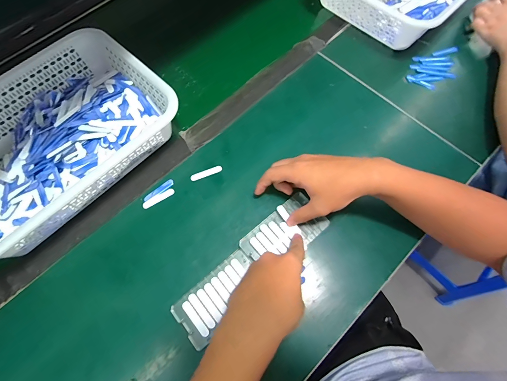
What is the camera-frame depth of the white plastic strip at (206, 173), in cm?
44.9
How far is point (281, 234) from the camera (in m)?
0.400
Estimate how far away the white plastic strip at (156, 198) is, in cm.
43.6
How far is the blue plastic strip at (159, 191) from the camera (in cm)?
44.2
